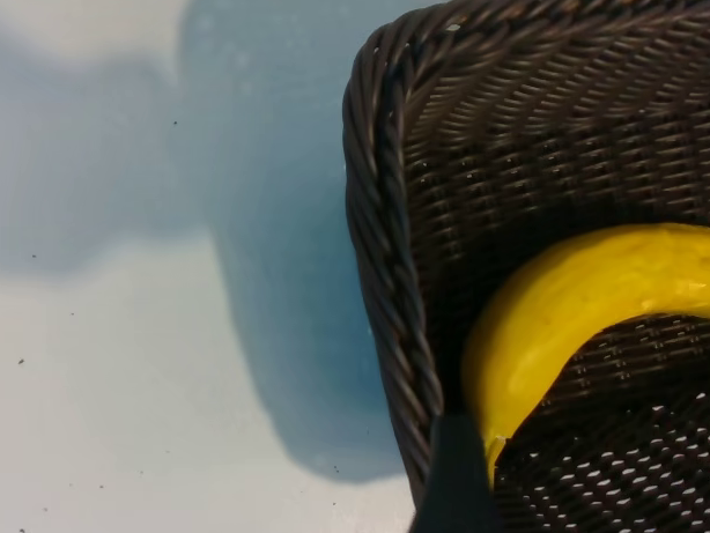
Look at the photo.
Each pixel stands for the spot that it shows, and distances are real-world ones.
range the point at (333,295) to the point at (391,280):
5 centimeters
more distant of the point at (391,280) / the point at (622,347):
the point at (622,347)
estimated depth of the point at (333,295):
16 centimeters
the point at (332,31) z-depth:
16 centimeters
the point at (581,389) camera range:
17 centimeters
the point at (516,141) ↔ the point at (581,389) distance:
7 centimeters
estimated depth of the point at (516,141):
16 centimeters
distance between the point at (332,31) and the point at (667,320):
12 centimeters
